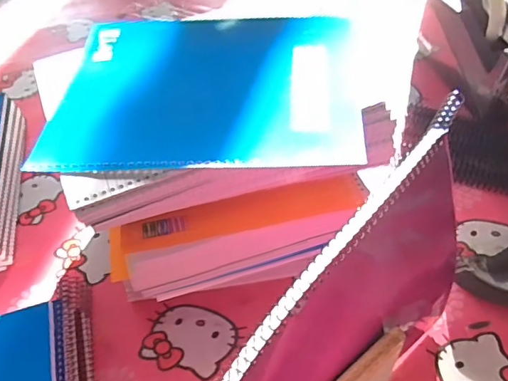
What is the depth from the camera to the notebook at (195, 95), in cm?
39.5
